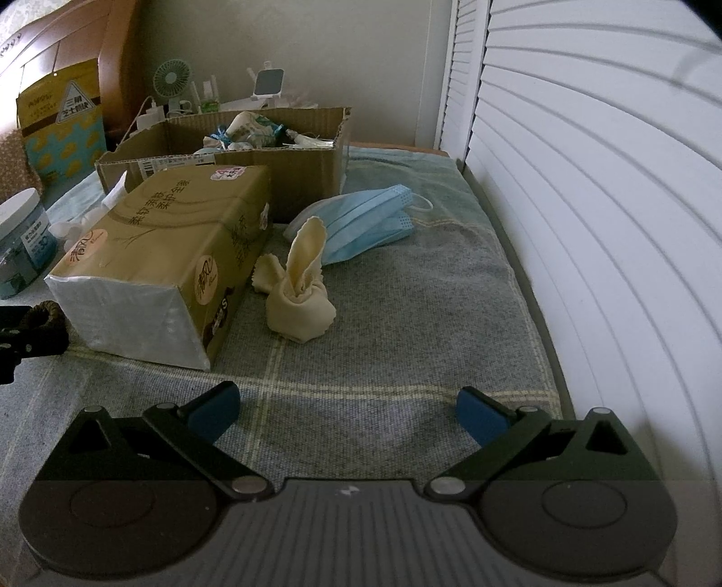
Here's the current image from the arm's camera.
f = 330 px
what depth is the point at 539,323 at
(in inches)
8.1
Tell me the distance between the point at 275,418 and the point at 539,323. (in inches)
7.0
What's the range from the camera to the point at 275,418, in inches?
5.7
